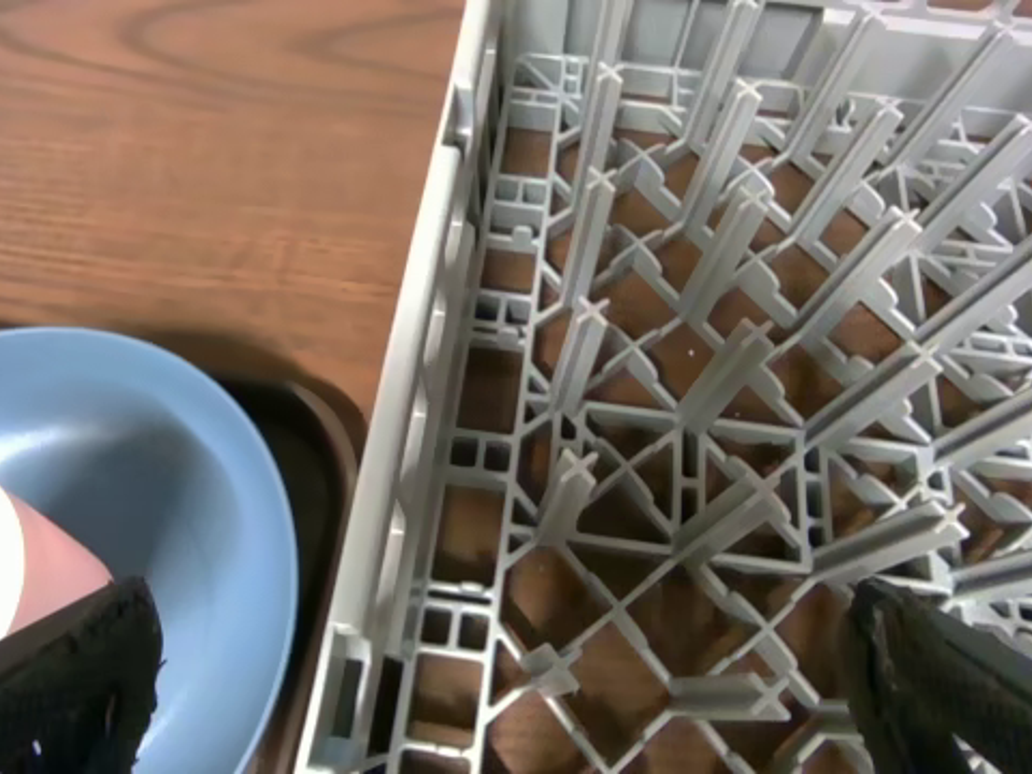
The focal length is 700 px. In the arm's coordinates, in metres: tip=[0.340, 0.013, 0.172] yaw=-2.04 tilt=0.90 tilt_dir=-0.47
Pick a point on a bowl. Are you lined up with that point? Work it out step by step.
Bowl: at (74, 409)
Spot straight below the gripper: (485, 702)
Offset right in the image ≈ -0.167 m
Offset up in the image ≈ 0.104 m
Image right, in the arm's axes = (cos(yaw), sin(yaw)) = (cos(-2.04), sin(-2.04)) = (-0.452, -0.892)
Image up, in the arm's axes = (-sin(yaw), cos(yaw)) = (0.892, -0.452)
Move = offset right × image right + offset up × image up = -0.167 × (-0.452, -0.892) + 0.104 × (0.892, -0.452) = (0.168, 0.102) m
Target = tip + move = (0.340, 0.013) + (0.168, 0.102) = (0.508, 0.115) m
Distance to move = √(0.168² + 0.102²) = 0.197 m
Lined up (within 0.02 m)? 0.197 ≥ 0.02, so no
